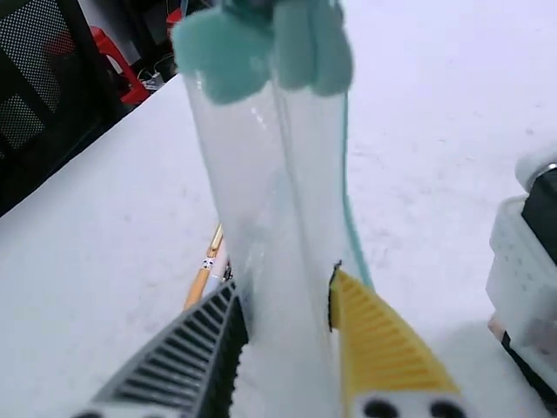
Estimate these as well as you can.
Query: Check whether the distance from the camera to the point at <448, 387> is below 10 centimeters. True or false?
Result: true
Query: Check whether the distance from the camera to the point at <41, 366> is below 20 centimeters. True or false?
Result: false
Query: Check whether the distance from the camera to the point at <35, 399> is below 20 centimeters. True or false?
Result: false
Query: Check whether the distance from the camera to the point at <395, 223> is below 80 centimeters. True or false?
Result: true
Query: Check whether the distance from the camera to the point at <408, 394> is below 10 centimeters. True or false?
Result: true
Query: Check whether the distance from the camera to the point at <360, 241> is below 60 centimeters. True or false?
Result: true
